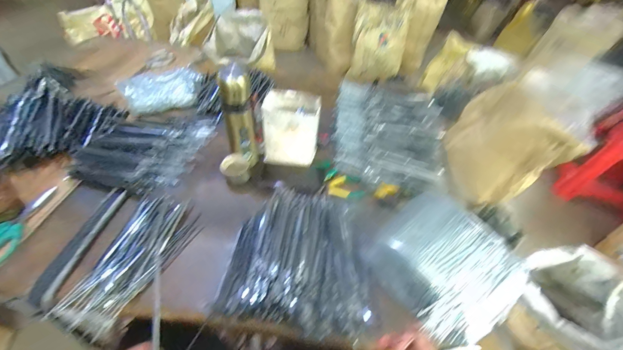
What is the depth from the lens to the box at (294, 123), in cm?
66.7
